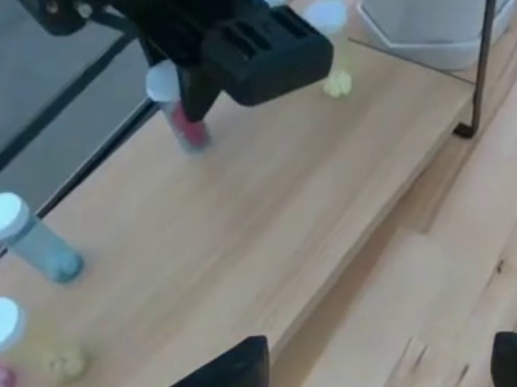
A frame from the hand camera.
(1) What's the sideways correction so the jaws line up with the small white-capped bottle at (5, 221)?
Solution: Left by 183 millimeters
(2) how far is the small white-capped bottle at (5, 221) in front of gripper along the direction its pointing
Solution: 156 millimeters
